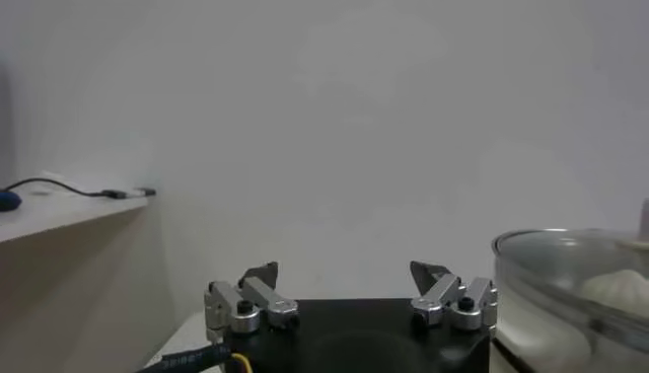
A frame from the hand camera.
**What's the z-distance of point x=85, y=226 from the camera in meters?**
About 0.608 m from the camera.

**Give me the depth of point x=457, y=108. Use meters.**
Its depth is about 0.567 m.

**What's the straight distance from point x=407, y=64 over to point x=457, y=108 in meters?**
roughly 0.115 m

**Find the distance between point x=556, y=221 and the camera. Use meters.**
Point x=556, y=221 sits about 0.586 m away.

